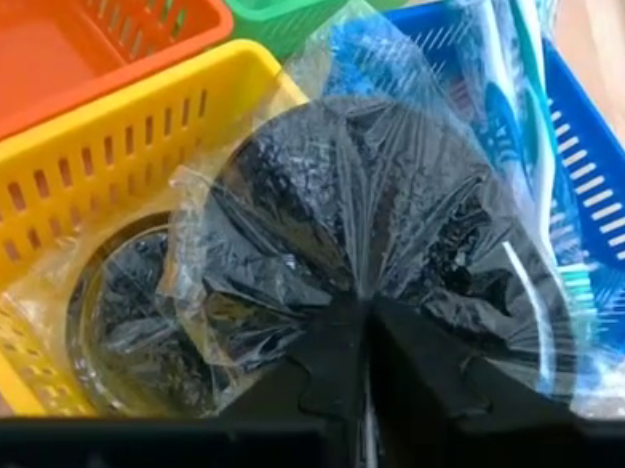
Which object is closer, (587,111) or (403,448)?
(403,448)

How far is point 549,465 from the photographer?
0.041 meters

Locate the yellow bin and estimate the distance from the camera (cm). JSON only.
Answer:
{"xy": [7, 213], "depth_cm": 14.1}

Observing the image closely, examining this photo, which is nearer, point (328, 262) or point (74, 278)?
point (328, 262)

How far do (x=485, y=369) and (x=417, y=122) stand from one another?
0.217ft

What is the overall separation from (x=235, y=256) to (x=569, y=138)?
0.182 metres

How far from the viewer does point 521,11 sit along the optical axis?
0.664 ft

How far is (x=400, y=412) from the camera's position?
8.2 centimetres

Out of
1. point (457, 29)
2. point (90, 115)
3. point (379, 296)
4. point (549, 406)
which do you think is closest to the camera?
point (549, 406)

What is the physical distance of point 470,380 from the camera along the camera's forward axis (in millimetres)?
68

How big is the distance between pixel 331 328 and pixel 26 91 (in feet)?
0.533

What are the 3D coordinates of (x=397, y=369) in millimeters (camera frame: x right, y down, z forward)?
(13, 21, 82)

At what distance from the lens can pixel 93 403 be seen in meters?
0.150

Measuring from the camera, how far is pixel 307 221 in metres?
0.113

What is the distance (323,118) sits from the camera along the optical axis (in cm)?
11.9

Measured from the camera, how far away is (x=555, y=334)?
11.5cm

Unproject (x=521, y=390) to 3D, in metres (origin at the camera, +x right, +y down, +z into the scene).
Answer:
(0.026, 0.019, 0.065)

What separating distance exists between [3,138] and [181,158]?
0.064m
